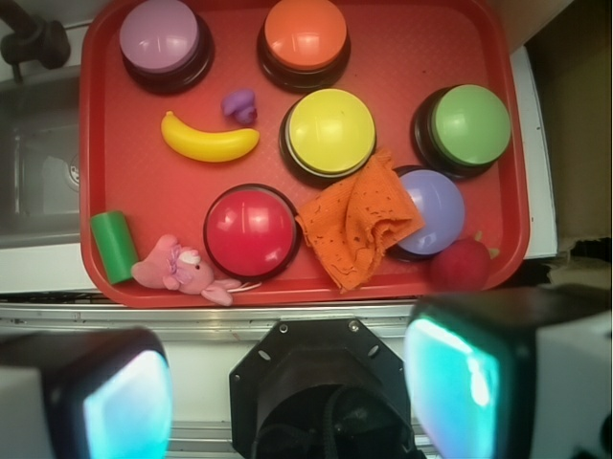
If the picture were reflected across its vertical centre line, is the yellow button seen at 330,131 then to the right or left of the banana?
left

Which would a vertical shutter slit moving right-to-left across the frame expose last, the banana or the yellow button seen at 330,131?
the banana

